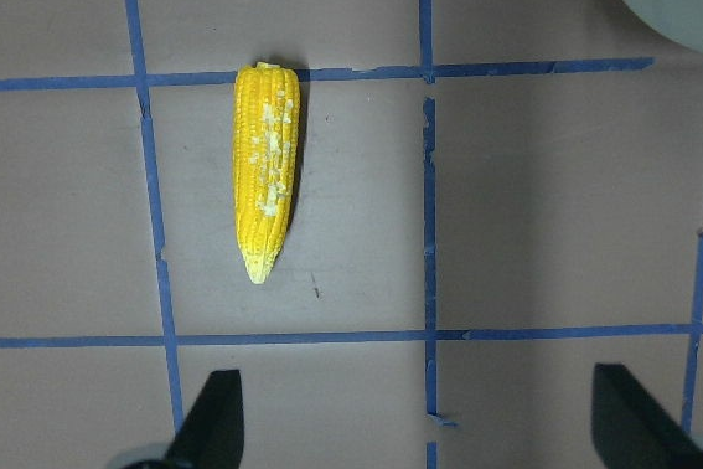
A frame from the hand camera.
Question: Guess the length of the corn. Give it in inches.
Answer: 6.9

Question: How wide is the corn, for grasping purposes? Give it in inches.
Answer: 1.8

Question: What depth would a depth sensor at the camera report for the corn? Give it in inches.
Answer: 17.0

